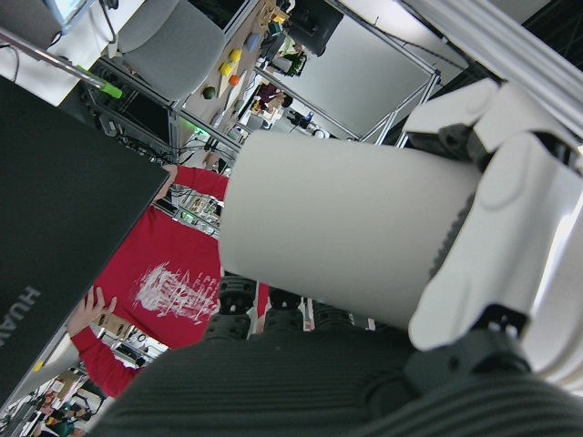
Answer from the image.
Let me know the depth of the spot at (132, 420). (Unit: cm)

8.2

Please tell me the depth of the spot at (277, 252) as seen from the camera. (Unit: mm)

125

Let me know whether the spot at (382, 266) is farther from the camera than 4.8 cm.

yes

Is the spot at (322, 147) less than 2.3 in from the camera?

no

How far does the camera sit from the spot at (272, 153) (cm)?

12.9

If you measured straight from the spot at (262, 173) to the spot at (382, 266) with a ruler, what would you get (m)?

0.044

